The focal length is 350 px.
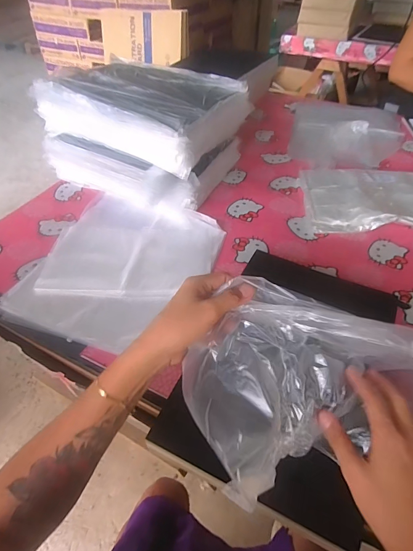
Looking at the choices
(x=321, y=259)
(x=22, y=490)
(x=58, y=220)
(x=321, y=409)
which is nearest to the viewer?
(x=22, y=490)

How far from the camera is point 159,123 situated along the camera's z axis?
66.0 centimetres

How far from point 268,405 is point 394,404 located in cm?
13.2

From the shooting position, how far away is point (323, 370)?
0.381 metres

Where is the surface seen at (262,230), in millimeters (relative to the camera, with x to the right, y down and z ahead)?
(126, -100, 774)

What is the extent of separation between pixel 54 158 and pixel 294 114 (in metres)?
0.828

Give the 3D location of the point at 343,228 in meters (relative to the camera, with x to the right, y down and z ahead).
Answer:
(0.306, -0.105, 0.772)

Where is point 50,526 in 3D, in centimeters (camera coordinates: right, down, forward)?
(-15.2, 24.4, 33.8)

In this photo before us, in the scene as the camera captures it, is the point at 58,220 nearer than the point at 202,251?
No

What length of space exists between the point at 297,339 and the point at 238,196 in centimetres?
56.3

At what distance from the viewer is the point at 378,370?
395 millimetres

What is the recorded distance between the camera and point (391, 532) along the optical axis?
286 millimetres

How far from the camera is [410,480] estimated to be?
0.302 m

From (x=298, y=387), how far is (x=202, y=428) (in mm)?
109

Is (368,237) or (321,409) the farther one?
(368,237)

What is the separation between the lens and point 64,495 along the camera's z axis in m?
0.341

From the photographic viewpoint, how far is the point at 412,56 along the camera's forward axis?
3.675 feet

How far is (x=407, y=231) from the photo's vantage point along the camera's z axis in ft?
2.527

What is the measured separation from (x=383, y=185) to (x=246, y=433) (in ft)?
2.529

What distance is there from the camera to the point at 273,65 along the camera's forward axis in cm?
129.3

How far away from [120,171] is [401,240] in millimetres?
619

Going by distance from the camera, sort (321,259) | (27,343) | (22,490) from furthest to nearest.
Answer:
1. (321,259)
2. (27,343)
3. (22,490)
